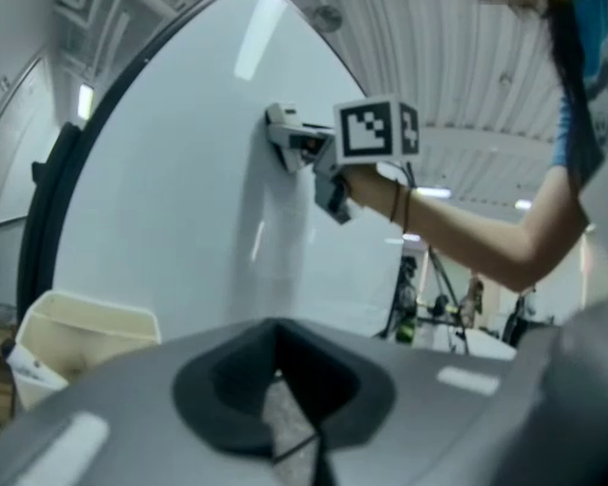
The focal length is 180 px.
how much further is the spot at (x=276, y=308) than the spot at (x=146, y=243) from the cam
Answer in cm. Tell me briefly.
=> Close to 16.0 cm.
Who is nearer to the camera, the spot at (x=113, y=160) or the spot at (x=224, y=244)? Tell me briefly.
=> the spot at (x=113, y=160)
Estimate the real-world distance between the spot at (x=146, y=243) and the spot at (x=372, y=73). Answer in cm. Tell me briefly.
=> Just about 220.4 cm.
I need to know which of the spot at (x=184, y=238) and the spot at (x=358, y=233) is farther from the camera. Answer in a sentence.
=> The more distant is the spot at (x=358, y=233).
